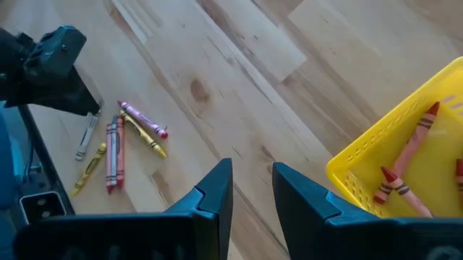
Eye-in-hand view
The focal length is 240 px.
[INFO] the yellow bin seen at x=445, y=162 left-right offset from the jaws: 15 cm right
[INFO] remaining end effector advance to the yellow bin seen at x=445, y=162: 7 cm
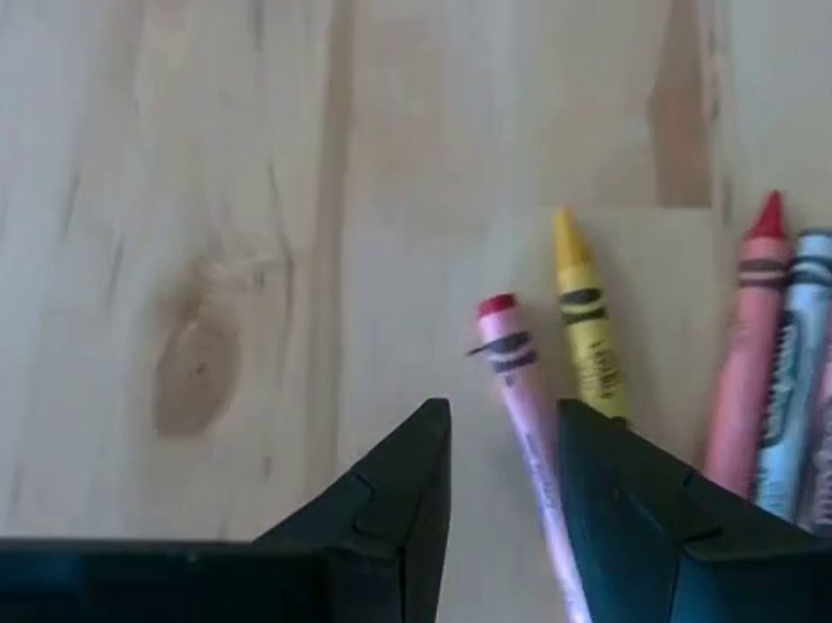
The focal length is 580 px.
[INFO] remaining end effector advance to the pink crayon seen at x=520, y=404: 1 cm
